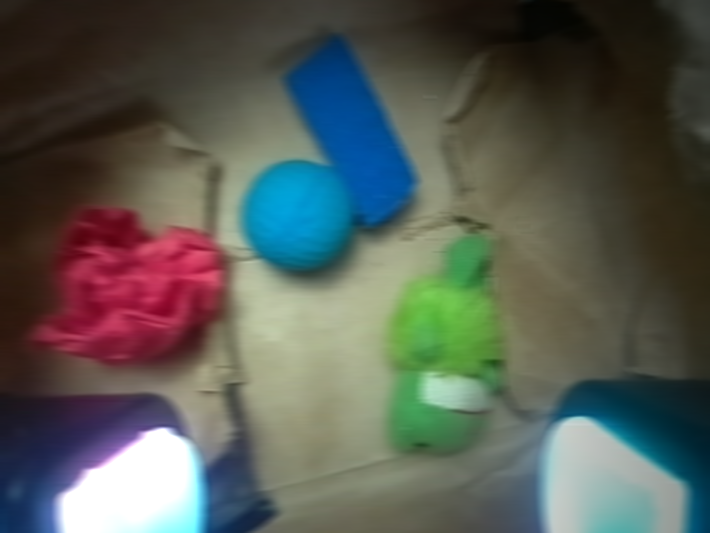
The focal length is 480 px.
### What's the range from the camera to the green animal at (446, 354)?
15.8 cm

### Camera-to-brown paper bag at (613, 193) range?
18.7 cm

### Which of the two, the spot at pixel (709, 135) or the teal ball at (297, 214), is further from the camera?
The teal ball at (297, 214)

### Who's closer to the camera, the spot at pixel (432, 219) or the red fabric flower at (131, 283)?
The red fabric flower at (131, 283)

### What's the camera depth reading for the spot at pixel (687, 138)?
10.4 cm

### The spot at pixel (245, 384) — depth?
18.4 cm

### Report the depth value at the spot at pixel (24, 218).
18.6 cm

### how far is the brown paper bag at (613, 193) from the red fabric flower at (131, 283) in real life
17.9 cm

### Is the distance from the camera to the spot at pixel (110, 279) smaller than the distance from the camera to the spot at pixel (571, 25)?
Yes

